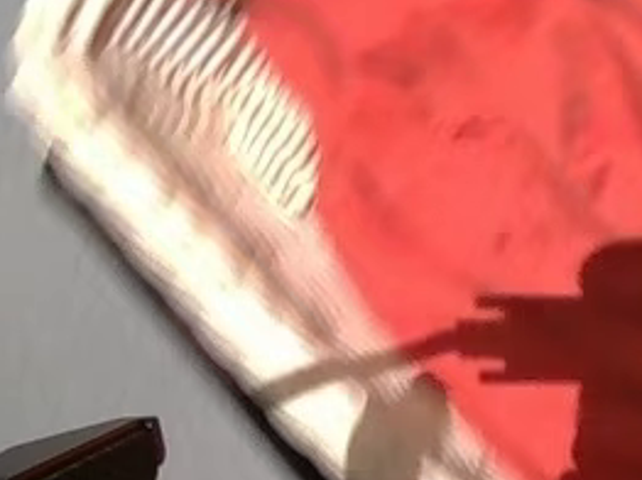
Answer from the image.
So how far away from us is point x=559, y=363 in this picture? In camera coordinates, point x=559, y=363 has a depth of 23.4 cm.
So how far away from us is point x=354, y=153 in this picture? In camera coordinates, point x=354, y=153 has a depth of 26.7 cm.
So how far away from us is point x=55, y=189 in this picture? In camera coordinates, point x=55, y=189 has a depth of 34.5 cm.
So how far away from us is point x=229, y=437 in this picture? In camera coordinates, point x=229, y=437 has a depth of 30.4 cm.
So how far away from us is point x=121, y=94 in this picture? In camera coordinates, point x=121, y=94 has a depth of 25.2 cm.
